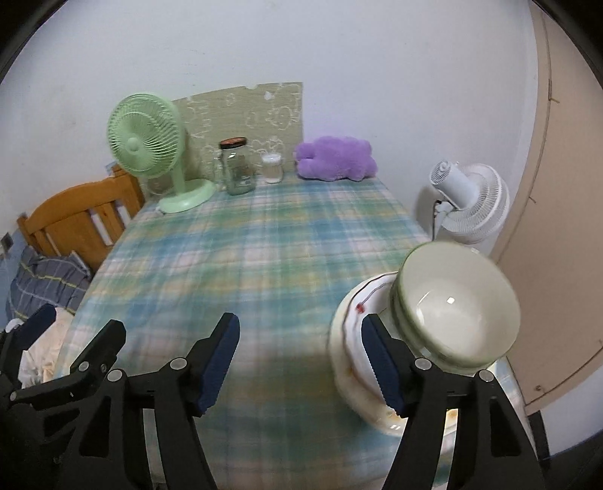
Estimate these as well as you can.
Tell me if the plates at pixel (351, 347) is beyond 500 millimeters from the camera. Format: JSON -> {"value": false}
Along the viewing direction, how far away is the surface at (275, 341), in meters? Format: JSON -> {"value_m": 0.272}
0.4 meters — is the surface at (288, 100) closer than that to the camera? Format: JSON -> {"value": false}
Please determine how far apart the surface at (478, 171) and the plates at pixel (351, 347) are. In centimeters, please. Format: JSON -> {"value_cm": 74.2}
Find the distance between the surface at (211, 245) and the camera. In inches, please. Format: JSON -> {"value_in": 16.4}
